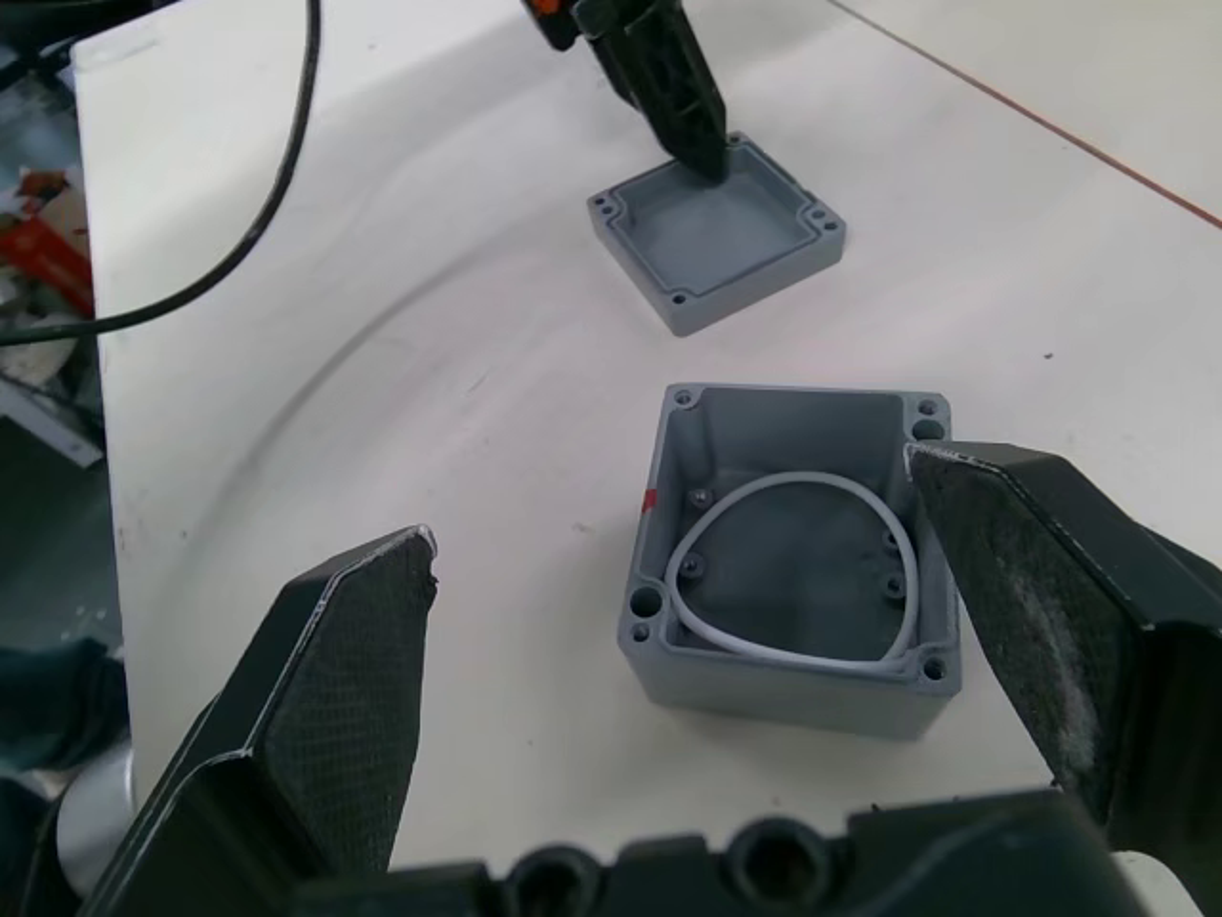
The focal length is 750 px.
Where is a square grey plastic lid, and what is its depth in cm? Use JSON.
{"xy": [707, 249], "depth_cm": 28.6}
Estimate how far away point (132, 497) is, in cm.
26.9
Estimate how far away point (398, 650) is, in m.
0.09
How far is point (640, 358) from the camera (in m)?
0.27
